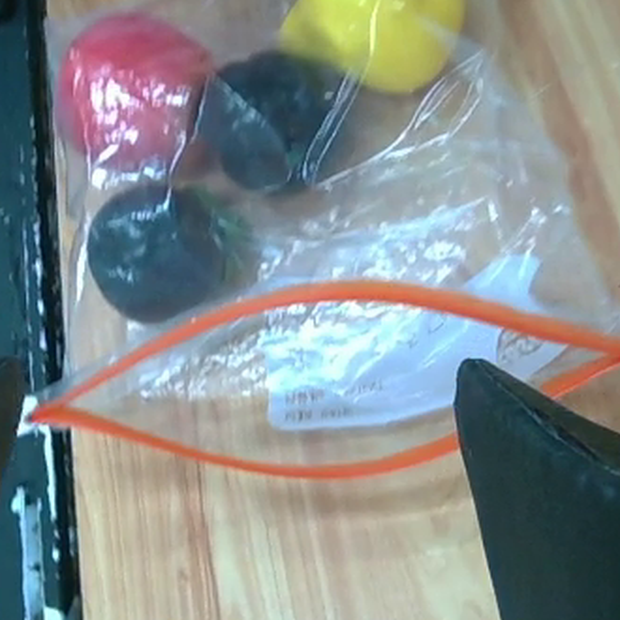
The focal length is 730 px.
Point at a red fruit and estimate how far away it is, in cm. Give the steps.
Position in the image: (132, 72)
Opposite edges: (107, 168), (150, 16)
Size in pixels = sqrt((150 - 107)**2 + (168 - 16)**2) = 158 px
True size ~ 7.6 cm
Depth = focal length * true size / size in pixels = 730 * 7.6 / 158 = 35.1 cm
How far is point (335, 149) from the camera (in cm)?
34.4
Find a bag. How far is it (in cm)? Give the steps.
Position in the image: (320, 201)
Opposite edges: (69, 300), (543, 137)
Size in pixels = sqrt((543 - 69)**2 + (300 - 137)**2) = 501 px
True size ~ 25.2 cm
Depth = focal length * true size / size in pixels = 730 * 25.2 / 501 = 36.7 cm
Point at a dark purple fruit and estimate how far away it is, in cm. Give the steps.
Position in the image: (269, 126)
Opposite edges: (246, 188), (290, 54)
Size in pixels = sqrt((290 - 246)**2 + (188 - 54)**2) = 141 px
True size ~ 6.4 cm
Depth = focal length * true size / size in pixels = 730 * 6.4 / 141 = 33.1 cm
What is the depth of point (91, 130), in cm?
33.3
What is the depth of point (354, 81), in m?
0.33
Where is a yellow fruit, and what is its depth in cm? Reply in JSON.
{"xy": [378, 10], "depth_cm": 30.7}
